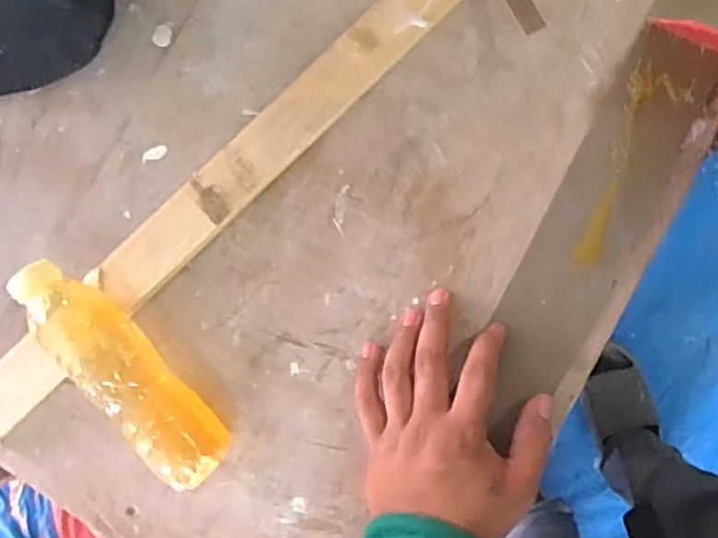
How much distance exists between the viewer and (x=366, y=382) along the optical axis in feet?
1.434

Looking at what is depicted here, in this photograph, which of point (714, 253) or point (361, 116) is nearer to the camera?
point (361, 116)

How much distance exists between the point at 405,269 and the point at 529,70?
16.8 centimetres

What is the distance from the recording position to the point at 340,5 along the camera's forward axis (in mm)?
470

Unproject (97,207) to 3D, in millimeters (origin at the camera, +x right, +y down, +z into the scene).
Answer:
(-198, -48, 498)

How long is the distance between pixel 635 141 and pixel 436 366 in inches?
8.08

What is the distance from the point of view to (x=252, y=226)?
47.4 cm

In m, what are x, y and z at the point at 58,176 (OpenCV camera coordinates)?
(-0.230, -0.073, 0.504)

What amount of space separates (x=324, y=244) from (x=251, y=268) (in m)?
0.056

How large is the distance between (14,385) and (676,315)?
1009 millimetres

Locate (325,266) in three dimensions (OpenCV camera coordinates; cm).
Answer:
(-2.3, -0.3, 46.4)

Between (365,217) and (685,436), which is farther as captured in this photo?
(685,436)

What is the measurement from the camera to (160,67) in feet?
1.606

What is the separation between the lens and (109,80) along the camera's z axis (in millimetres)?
496

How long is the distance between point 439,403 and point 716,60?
0.981 feet

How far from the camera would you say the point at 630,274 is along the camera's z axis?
0.423 metres

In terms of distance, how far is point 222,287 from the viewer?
1.565ft

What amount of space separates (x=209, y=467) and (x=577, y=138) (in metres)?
0.332

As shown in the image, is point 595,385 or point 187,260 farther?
point 595,385

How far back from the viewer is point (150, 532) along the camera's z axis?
0.479 metres

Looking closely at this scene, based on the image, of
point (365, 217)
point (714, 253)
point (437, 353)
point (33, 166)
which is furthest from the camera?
point (714, 253)

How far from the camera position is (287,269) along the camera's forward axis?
46.7 centimetres

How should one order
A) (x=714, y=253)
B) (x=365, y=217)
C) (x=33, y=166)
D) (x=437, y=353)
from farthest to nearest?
(x=714, y=253), (x=33, y=166), (x=365, y=217), (x=437, y=353)
